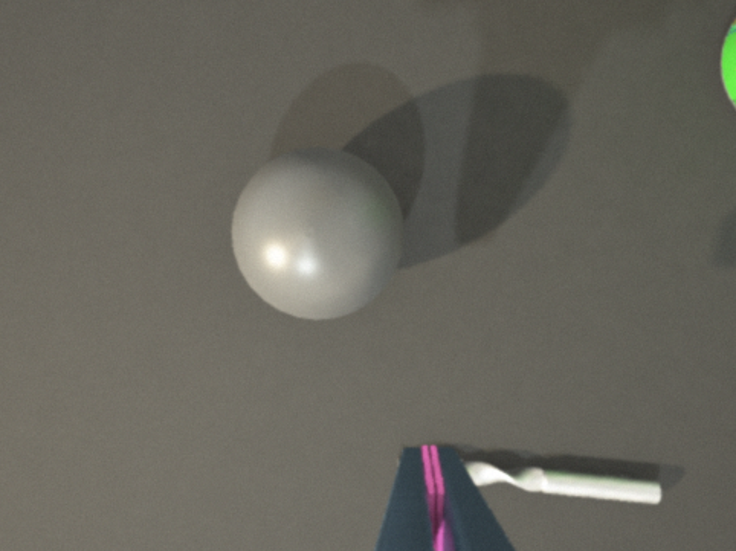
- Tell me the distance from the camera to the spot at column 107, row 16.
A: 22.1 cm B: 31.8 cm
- A
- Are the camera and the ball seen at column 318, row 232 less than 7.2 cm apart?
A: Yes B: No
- B
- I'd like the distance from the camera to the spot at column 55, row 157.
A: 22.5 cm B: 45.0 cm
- A
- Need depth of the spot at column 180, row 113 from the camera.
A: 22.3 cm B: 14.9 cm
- A
